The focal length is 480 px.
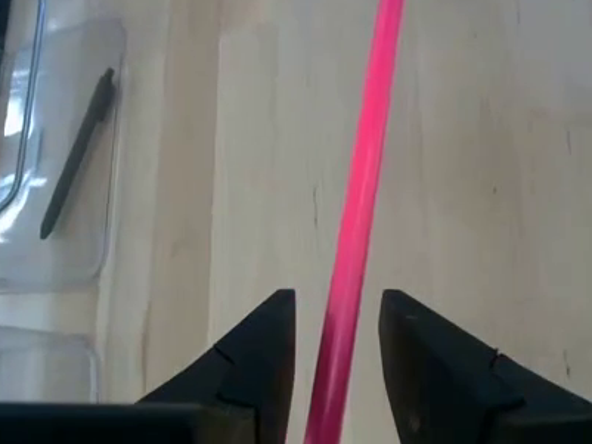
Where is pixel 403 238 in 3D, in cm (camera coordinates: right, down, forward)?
(6.2, 0.9, 27.5)

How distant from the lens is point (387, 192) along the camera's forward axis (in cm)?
28.5

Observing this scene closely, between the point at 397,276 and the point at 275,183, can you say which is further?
the point at 275,183

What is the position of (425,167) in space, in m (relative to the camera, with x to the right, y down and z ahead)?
(0.076, -0.032, 0.279)

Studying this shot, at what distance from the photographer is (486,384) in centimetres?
6.1

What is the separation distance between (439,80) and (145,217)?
0.221 m

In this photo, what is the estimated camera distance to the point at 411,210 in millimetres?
277

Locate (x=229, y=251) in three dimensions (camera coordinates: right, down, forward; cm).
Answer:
(-4.4, 2.0, 31.7)

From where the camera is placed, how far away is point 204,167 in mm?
338

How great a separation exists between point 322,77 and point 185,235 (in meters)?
0.142

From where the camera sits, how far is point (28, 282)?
0.380 metres

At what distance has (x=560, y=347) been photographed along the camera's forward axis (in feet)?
0.770

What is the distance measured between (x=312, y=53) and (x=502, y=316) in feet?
0.670

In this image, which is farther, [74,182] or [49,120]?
[49,120]

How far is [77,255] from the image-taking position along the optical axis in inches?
14.43

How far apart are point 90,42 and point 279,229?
0.255 metres

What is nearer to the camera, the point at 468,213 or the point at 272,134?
the point at 468,213

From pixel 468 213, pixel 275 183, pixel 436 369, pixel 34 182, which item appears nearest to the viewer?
pixel 436 369

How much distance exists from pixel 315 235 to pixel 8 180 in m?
0.292

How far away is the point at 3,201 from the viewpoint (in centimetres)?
41.1

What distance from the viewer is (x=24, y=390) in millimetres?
359

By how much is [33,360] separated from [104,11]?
0.297 m

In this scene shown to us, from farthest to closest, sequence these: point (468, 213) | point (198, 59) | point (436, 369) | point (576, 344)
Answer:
1. point (198, 59)
2. point (468, 213)
3. point (576, 344)
4. point (436, 369)
